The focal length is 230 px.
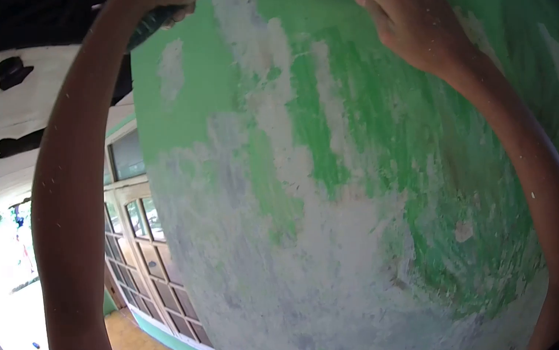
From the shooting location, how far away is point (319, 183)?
0.242m

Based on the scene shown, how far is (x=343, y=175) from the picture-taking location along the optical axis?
0.232 meters

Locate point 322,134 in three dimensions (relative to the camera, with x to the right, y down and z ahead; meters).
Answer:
(0.045, -0.043, 0.232)

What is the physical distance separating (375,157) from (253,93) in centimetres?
15.2

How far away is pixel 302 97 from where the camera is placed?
0.760 feet

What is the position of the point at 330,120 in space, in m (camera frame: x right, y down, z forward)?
(0.053, -0.056, 0.226)

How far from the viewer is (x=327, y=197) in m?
0.243

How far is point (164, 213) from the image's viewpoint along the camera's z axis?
14.32 inches

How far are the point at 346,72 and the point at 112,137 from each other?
1.642 m

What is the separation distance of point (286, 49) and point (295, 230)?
0.210 m

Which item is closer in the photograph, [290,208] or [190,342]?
[290,208]

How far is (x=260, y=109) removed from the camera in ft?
0.827

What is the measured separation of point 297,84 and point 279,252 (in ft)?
0.670

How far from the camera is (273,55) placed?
9.10 inches

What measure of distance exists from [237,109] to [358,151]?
0.484 ft

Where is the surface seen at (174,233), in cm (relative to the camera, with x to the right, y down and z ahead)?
(-18.7, 10.1, 36.4)

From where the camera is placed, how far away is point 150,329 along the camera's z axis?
1.807 metres

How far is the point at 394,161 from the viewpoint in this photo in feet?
0.682

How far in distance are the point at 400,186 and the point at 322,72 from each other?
141 mm

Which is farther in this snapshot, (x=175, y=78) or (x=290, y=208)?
(x=175, y=78)

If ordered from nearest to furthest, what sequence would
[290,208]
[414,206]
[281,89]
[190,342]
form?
[414,206], [281,89], [290,208], [190,342]

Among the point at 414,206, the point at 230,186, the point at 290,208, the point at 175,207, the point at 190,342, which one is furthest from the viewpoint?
the point at 190,342

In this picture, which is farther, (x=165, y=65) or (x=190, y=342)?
(x=190, y=342)
